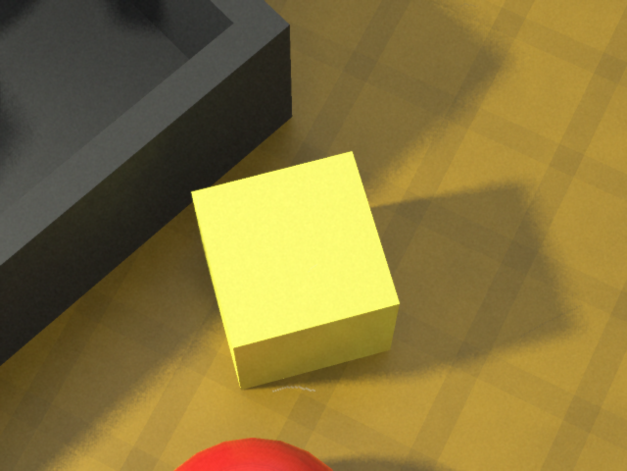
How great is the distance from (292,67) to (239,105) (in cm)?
6.4

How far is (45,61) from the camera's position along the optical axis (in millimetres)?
557

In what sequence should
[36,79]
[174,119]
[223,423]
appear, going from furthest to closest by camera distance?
[36,79] > [223,423] > [174,119]

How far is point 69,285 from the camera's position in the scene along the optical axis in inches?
20.00

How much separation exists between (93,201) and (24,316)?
5.8 cm

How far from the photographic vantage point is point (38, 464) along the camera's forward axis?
1.654 feet

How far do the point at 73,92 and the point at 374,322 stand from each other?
163 mm

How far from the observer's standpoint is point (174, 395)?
1.683 ft

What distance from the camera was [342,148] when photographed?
0.548m

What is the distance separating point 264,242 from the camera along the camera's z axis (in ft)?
1.550

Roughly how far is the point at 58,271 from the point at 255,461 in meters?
0.105

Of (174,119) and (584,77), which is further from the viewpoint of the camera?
(584,77)

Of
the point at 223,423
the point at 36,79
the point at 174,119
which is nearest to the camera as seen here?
the point at 174,119

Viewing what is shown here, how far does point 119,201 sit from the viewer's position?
1.592 ft

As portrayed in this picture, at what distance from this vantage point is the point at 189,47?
0.546m

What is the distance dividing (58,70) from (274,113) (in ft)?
0.301

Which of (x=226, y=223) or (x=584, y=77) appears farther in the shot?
(x=584, y=77)

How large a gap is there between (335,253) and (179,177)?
74 millimetres

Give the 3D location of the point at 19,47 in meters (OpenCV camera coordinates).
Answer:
(-0.118, -0.076, 0.559)

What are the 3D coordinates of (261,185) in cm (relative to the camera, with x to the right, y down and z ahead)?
(-1.8, -1.7, 48.0)

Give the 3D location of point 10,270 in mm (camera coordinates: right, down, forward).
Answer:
(-100, 12, 460)

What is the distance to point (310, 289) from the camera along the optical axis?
0.467 metres

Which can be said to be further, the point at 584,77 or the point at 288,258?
the point at 584,77
